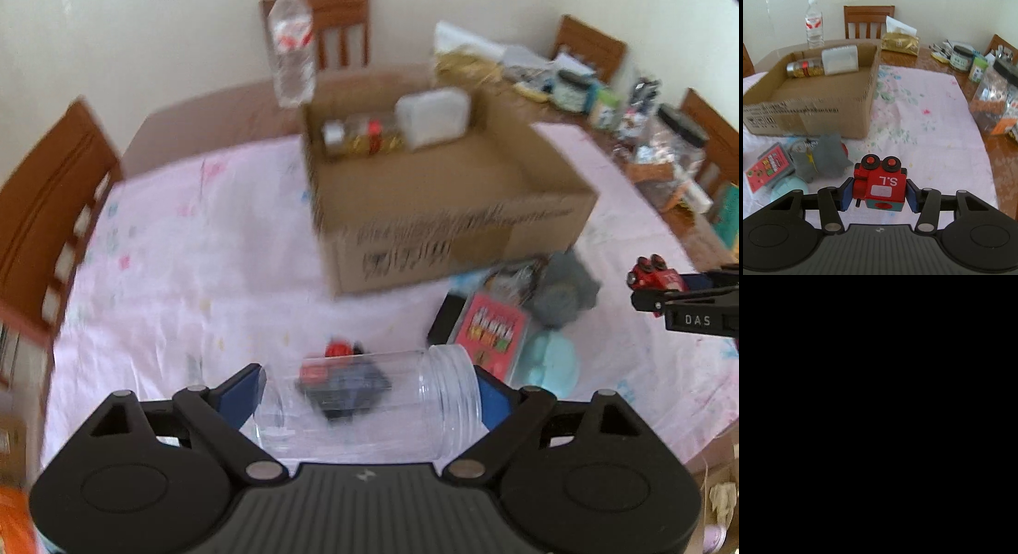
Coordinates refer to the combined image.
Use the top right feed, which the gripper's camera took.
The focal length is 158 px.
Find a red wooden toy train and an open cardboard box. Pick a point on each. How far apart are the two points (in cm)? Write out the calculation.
Red wooden toy train: at (881, 186), depth ≈ 12.3 cm
Open cardboard box: at (807, 118), depth ≈ 20.7 cm
Offset in the image plane ≈ 12.7 cm
Depth offset = 20.7 − 12.3 = 8.4 cm
Total distance = √(offset in the image plane² + depth offset²) = √(12.7² + 8.4²) = 15.2 cm
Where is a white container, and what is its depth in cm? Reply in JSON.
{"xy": [840, 59], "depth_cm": 31.6}
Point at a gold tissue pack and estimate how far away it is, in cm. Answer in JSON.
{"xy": [899, 43], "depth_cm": 45.2}
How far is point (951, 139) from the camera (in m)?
0.258
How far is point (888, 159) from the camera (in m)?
0.137
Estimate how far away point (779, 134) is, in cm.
24.1
